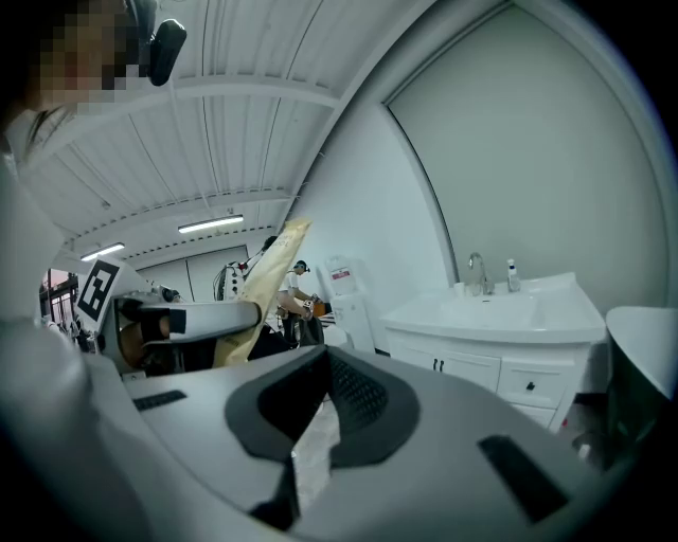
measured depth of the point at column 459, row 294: 2.6 feet.
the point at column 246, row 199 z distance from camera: 7.5 feet.
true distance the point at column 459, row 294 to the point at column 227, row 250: 15.2 feet.
